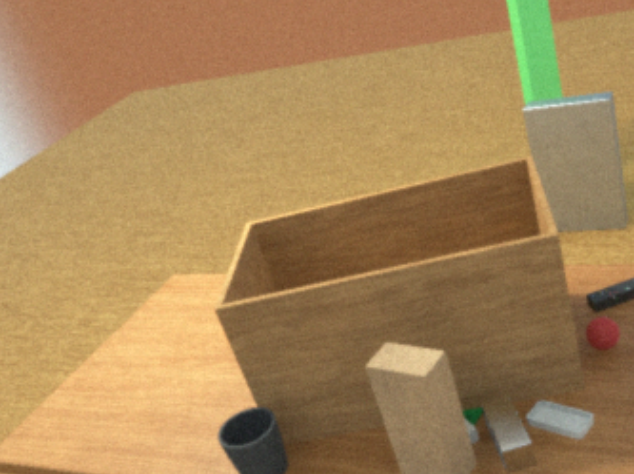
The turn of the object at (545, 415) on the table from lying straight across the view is 43 deg.
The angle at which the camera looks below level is 25 deg.
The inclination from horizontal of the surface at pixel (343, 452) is 0 deg.
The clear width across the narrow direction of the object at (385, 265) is 215 millimeters.
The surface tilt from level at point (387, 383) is 90 deg.
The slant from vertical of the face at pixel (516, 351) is 0 deg.
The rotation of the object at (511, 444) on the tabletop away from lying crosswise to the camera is 85 deg.
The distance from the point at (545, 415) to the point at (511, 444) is 95 millimeters.
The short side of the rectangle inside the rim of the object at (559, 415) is 33 millimeters.
